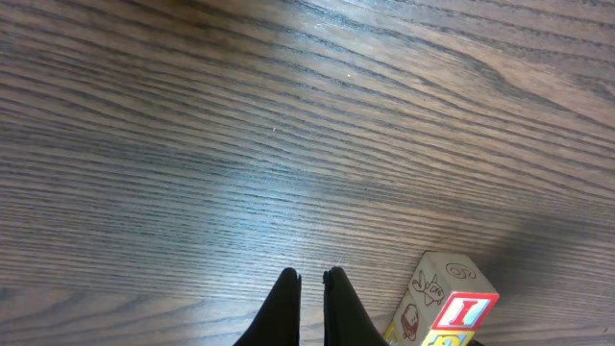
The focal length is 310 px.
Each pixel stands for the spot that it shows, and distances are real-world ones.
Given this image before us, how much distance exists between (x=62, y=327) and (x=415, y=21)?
0.237m

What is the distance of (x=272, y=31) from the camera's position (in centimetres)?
11.6

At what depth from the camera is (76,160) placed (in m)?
0.130

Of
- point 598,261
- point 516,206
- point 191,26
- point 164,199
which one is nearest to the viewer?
point 191,26

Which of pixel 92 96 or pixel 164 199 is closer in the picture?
pixel 92 96

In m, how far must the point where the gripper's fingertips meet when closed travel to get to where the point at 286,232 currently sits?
0.068

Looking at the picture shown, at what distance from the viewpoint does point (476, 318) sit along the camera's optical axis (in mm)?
170

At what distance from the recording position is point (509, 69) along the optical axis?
136 mm

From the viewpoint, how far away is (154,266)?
16.1 centimetres

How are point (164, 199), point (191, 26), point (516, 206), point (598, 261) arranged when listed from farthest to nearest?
point (598, 261), point (516, 206), point (164, 199), point (191, 26)

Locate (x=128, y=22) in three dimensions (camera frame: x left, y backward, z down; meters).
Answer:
(0.063, -0.109, -0.053)

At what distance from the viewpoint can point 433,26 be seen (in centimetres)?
12.3

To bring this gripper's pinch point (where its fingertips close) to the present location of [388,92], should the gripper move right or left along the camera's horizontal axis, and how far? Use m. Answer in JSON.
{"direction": "right", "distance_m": 0.035}

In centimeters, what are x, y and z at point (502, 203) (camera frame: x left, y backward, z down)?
(-10.8, -17.3, 1.6)

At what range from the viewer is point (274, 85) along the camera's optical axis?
0.413 ft

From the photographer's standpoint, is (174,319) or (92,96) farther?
(174,319)

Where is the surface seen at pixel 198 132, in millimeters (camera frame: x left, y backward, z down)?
(46, -131, -18)

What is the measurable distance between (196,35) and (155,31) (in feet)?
0.047

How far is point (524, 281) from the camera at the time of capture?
0.209m

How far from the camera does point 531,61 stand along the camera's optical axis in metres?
0.136

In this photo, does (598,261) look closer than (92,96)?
No

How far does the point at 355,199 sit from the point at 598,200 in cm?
14.9

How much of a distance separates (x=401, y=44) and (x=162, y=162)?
11.1 centimetres

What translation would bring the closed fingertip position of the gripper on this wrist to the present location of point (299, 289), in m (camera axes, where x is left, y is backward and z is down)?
(0.001, 0.015, -0.004)

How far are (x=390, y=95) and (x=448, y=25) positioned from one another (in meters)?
0.034

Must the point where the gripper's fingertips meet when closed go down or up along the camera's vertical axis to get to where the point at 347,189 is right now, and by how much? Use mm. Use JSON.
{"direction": "up", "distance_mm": 26}

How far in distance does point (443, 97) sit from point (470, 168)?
44 mm
